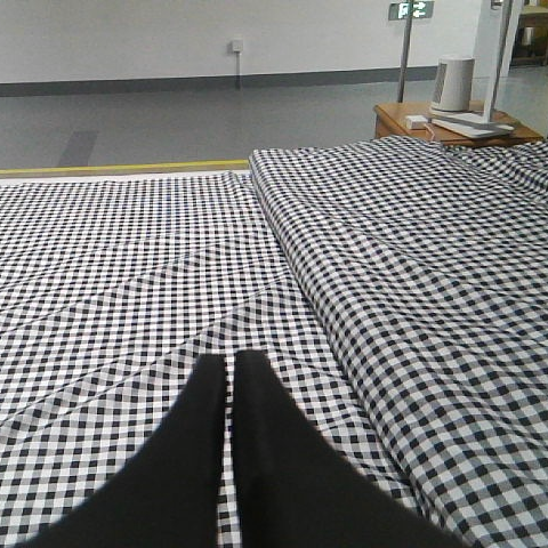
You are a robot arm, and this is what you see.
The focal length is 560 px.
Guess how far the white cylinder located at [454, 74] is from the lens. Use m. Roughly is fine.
That's 1.89 m.
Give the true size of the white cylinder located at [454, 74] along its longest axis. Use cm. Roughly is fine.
I'd say 18 cm.
